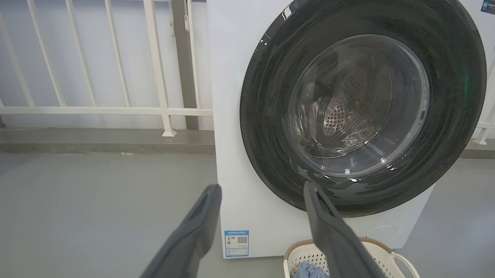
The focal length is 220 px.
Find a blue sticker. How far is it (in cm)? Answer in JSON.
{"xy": [237, 241], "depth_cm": 57.4}
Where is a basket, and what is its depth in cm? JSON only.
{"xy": [303, 252], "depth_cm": 53.9}
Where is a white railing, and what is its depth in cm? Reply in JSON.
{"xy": [164, 111], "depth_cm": 113.3}
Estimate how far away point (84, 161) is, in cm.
108.1
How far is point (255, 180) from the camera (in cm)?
49.0
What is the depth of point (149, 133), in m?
1.266
